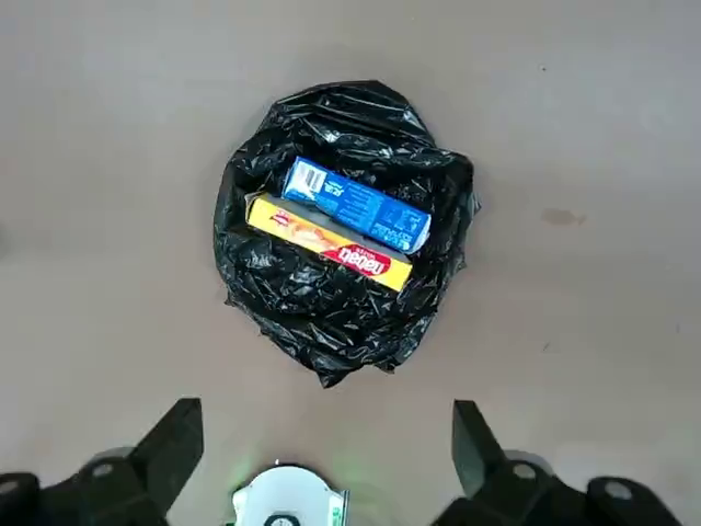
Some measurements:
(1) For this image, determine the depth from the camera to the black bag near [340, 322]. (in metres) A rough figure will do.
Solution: Approximately 0.61 m
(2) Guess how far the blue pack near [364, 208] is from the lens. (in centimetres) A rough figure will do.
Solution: Approximately 51 cm
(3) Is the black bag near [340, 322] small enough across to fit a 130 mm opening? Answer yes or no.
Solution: No
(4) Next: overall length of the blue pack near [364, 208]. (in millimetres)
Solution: Approximately 185 mm
